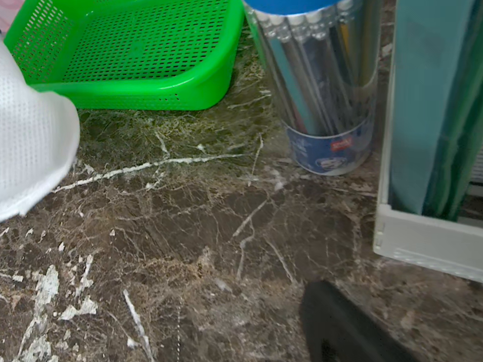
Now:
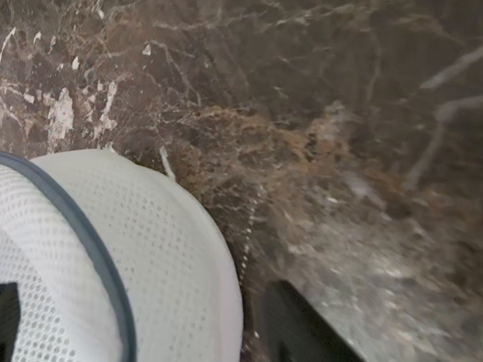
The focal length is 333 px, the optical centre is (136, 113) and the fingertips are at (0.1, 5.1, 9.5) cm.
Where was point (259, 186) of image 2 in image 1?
[180, 297]
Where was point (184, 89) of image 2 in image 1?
[136, 252]
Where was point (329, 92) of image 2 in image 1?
[203, 242]
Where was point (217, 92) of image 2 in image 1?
[154, 251]
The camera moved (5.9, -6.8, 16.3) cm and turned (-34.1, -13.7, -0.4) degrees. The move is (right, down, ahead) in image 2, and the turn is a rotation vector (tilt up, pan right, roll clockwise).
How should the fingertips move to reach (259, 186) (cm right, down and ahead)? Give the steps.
Same point in image 1: (180, 297)
Lens distortion: small, but non-square pixels can throw off triangulation
Depth by eye ≈ 15.9 cm
Right of the camera ≈ 5.9 cm
Down from the camera ≈ 3.3 cm
From the fingertips = (right, down, depth) - fingertips = (5.9, 3.3, 15.9) - (0.1, 5.1, 9.5) = (5.8, -1.8, 6.4) cm
If I closed now, would that point be between the fingertips? no
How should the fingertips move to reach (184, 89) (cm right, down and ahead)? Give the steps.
Same point in image 1: (136, 252)
Lens distortion: small, but non-square pixels can throw off triangulation
Depth by eye ≈ 19.0 cm
Right of the camera = (x - centre x) × depth / focal length = (184 - 136) × 19.0 / 333 = 2.7 cm
Down from the camera = (y - centre y) × depth / focal length = (89 - 113) × 19.0 / 333 = -1.4 cm
From the fingertips = (right, down, depth) - fingertips = (2.7, -1.4, 19.0) - (0.1, 5.1, 9.5) = (2.6, -6.5, 9.5) cm
If I closed now, would that point be between the fingertips? no
